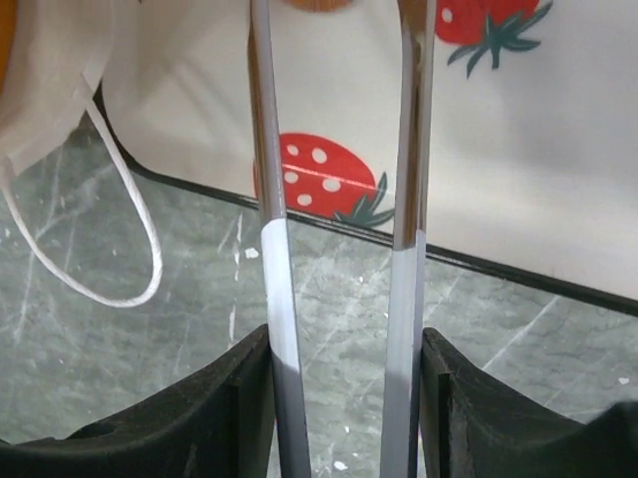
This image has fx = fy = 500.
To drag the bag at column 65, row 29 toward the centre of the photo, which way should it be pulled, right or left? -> right
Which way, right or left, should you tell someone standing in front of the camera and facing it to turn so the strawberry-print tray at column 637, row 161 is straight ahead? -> left
